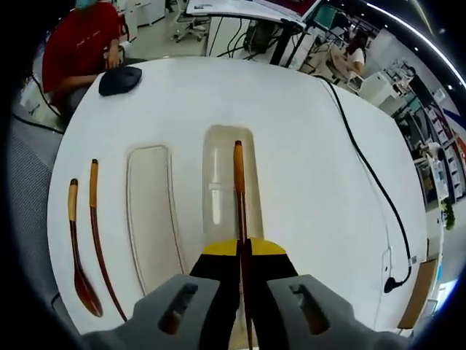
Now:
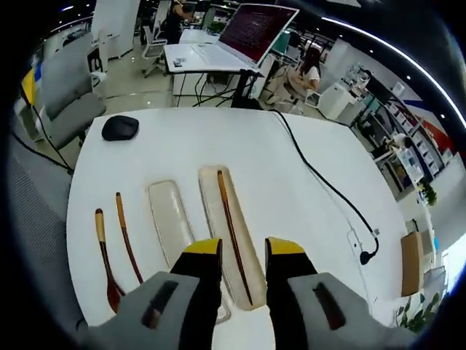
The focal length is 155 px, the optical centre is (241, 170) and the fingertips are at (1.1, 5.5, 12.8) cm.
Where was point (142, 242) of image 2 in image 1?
[109, 227]
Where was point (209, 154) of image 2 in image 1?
[226, 114]
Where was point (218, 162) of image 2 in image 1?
[238, 123]
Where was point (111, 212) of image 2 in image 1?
[85, 186]
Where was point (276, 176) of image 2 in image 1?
[316, 156]
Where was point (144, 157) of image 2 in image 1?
[138, 113]
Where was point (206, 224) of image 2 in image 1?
[200, 213]
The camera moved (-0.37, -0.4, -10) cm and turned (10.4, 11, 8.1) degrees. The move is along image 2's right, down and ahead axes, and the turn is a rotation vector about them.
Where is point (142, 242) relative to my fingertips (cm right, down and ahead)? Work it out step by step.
Match in image 1: (109, 227)
Lens distortion: too large to triangulate
Estimated depth: about 17.0 cm
Right of the camera: about -14.2 cm
Down from the camera: about 10.3 cm
Offset = (right, down, depth) - fingertips = (-14.2, 10.3, 17.0) - (1.1, 5.5, 12.8) = (-15.3, 4.8, 4.2) cm
If I closed now, would that point be between the fingertips? no
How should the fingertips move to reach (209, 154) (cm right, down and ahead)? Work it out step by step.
Match in image 1: (226, 114)
Lens distortion: small
With the camera's turn undone = (226, 114) rotated by (-10.4, -11, -8.1) degrees = (191, 147)
Shift in x = 191 - 209 = -18 px
Pixels from centre = 191 - 241 = -50 px
Depth = (focal length * move right - pixels from centre * move ahead) / shift = (155 * (-0.37) - (-50) * (-10)) / (-18) = (-57.35 - 500) / (-18) = -557.35 / (-18) = 31.0 cm
Right of the camera: about -6.5 cm
Down from the camera: about -3.1 cm
Offset = (right, down, depth) - fingertips = (-6.5, -3.1, 31.0) - (1.1, 5.5, 12.8) = (-7.6, -8.6, 18.2) cm
If I closed now, would that point be between the fingertips? no
